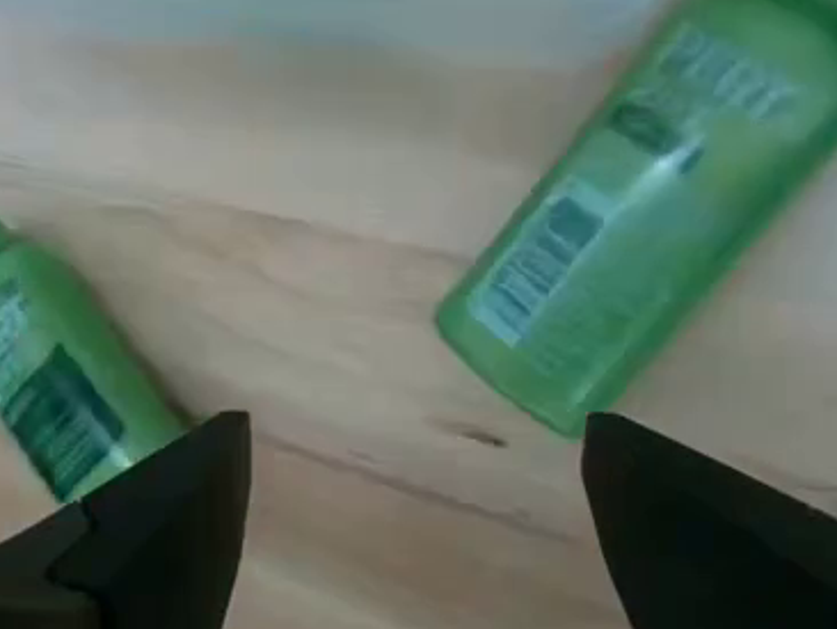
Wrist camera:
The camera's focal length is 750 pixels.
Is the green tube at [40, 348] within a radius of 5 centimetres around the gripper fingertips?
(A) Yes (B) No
B
